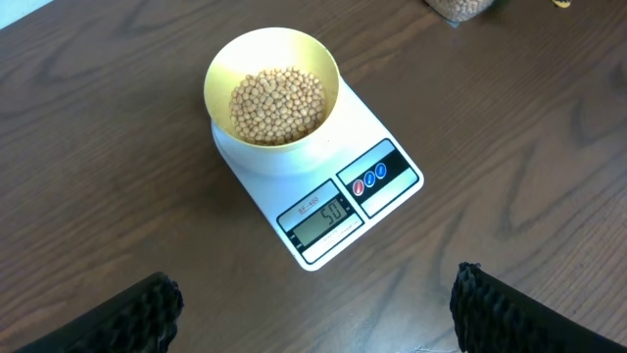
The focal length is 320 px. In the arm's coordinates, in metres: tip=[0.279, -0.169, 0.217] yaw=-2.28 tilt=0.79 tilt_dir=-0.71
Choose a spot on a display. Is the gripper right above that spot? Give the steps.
Display: at (329, 215)
Going straight down, the gripper lands at: (314, 288)
Offset right in the picture: about 0.014 m
Offset up in the picture: about 0.066 m
Picture right, in the arm's axes = (cos(yaw), sin(yaw)) = (cos(-2.28), sin(-2.28)) = (-0.651, -0.759)
Picture up, in the arm's axes = (-sin(yaw), cos(yaw)) = (0.759, -0.651)
Move = offset right * picture right + offset up * picture up = 0.014 * (-0.651, -0.759) + 0.066 * (0.759, -0.651) = (0.041, -0.054) m
Target = tip + move = (0.279, -0.169) + (0.041, -0.054) = (0.320, -0.223) m
Length of the move = sqrt(0.041^2 + (-0.054)^2) = 0.068 m
Lined up (within 0.02 m)? 0.068 >= 0.02, so no
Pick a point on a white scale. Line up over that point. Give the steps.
White scale: at (325, 187)
Going straight down, the gripper lands at: (314, 288)
Offset right in the picture: about 0.010 m
Offset up in the picture: about 0.093 m
Picture right, in the arm's axes = (cos(yaw), sin(yaw)) = (cos(-2.28), sin(-2.28)) = (-0.651, -0.759)
Picture up, in the arm's axes = (-sin(yaw), cos(yaw)) = (0.759, -0.651)
Move = offset right * picture right + offset up * picture up = 0.010 * (-0.651, -0.759) + 0.093 * (0.759, -0.651) = (0.064, -0.068) m
Target = tip + move = (0.279, -0.169) + (0.064, -0.068) = (0.343, -0.237) m
Length of the move = sqrt(0.064^2 + (-0.068)^2) = 0.093 m
Already lined up (within 0.02 m)? 0.093 >= 0.02, so no
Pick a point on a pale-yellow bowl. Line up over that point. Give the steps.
Pale-yellow bowl: at (270, 48)
Going straight down, the gripper lands at: (314, 288)
Offset right in the picture: about -0.044 m
Offset up in the picture: about 0.218 m
Picture right, in the arm's axes = (cos(yaw), sin(yaw)) = (cos(-2.28), sin(-2.28)) = (-0.651, -0.759)
Picture up, in the arm's axes = (-sin(yaw), cos(yaw)) = (0.759, -0.651)
Move = offset right * picture right + offset up * picture up = -0.044 * (-0.651, -0.759) + 0.218 * (0.759, -0.651) = (0.194, -0.109) m
Target = tip + move = (0.279, -0.169) + (0.194, -0.109) = (0.473, -0.278) m
Length of the move = sqrt(0.194^2 + (-0.109)^2) = 0.223 m
Already lined up (within 0.02 m)? 0.223 >= 0.02, so no
